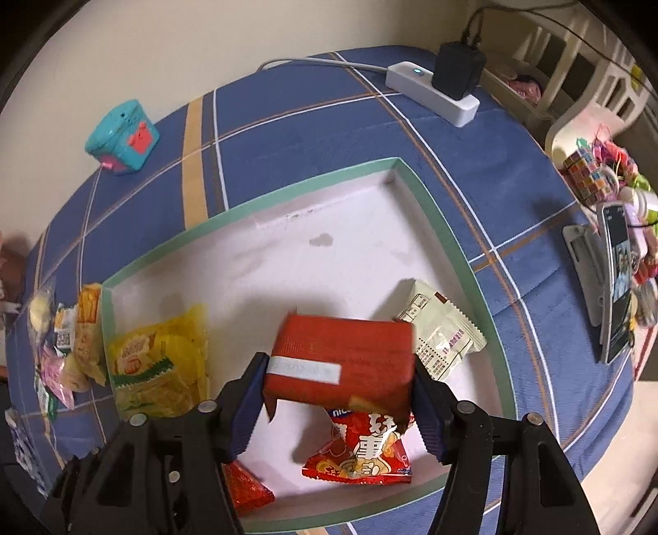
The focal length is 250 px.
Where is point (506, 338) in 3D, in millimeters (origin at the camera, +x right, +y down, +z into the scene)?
(135, 38, 162)

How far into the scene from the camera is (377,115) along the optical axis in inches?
8.72

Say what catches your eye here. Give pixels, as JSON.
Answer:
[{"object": "stand", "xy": [615, 284]}]

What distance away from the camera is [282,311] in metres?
0.18

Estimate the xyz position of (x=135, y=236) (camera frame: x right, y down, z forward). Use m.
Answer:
(-0.209, -0.056, 0.202)

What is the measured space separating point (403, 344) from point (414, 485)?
0.12 m

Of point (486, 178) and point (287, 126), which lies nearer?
point (486, 178)

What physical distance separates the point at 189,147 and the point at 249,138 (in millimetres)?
82

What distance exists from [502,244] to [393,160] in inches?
4.58

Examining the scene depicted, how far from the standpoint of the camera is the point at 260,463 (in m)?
0.15

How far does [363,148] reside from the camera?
0.21 meters

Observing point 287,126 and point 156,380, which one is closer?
point 156,380

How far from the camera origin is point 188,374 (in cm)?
13.4

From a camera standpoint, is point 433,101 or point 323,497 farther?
point 433,101

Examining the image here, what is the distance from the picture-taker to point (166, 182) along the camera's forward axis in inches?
8.48

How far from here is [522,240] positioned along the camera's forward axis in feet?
0.59

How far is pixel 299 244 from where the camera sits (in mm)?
187

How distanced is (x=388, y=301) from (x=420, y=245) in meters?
0.05
